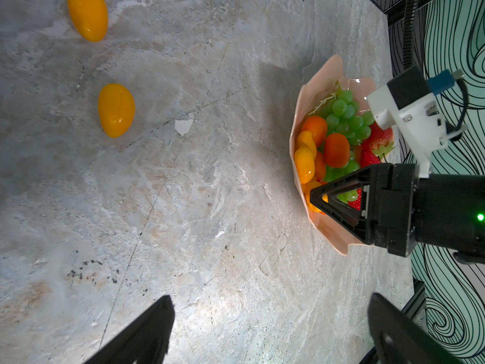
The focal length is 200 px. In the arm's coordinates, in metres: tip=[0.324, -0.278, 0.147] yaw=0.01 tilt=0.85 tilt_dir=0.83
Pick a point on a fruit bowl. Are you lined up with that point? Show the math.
Fruit bowl: pixel (321, 85)
Where the gripper would land if lowered vertically: (187, 253)
Error right in the picture ≈ 0.149 m
Error up in the picture ≈ 0.196 m
Picture right, in the arm's axes = (cos(yaw), sin(yaw)) = (cos(0.01), sin(0.01)) = (1.000, 0.010)
Picture up, in the arm's axes = (-sin(yaw), cos(yaw)) = (-0.010, 1.000)
Move = error right × picture right + error up × picture up = 0.149 × (1.000, 0.010) + 0.196 × (-0.010, 1.000) = (0.147, 0.197) m
Target = tip + move = (0.324, -0.278) + (0.147, 0.197) = (0.471, -0.081) m
Length of the move = √(0.147² + 0.197²) = 0.246 m
Lined up (within 0.02 m)? 0.246 ≥ 0.02, so no
